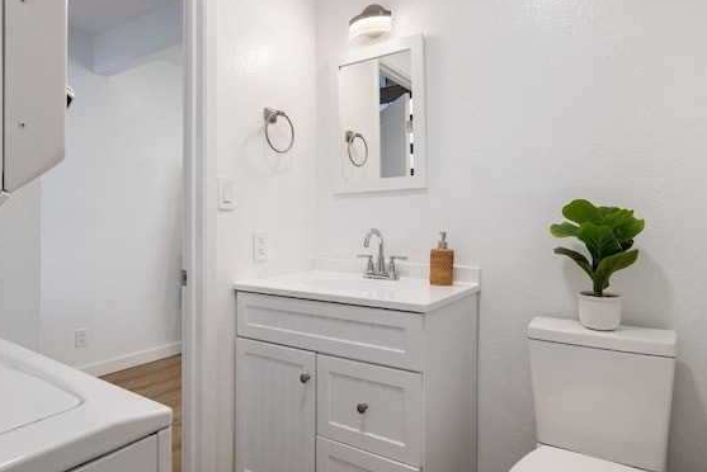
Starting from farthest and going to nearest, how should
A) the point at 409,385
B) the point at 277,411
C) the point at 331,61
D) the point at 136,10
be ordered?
the point at 136,10
the point at 331,61
the point at 277,411
the point at 409,385

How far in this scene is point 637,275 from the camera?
1.35m

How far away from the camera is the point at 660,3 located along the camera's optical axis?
4.28ft

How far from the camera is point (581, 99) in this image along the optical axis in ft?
4.70

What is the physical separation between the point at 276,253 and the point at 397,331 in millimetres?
779

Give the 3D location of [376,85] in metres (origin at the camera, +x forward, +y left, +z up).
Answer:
(1.86, -0.10, 0.67)

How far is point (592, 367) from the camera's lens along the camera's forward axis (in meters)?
1.22

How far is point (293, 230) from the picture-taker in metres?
1.94

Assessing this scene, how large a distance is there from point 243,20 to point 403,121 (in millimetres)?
754

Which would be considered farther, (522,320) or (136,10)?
(136,10)

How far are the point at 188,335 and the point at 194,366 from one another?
0.11 m

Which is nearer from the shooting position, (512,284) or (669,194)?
(669,194)

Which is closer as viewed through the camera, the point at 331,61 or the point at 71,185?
the point at 331,61

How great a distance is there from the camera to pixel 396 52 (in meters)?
1.80

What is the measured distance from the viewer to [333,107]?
1.99 m

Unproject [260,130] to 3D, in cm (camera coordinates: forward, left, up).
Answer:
(176, 38, 44)

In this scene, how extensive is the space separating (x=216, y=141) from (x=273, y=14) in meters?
0.68

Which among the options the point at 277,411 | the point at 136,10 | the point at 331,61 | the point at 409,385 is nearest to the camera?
the point at 409,385

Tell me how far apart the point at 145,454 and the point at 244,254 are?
1182mm

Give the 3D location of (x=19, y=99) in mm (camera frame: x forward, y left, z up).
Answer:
(484, 372, 153)

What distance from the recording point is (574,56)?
1443 mm

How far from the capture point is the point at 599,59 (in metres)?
1.40

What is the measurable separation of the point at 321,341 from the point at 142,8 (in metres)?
2.56
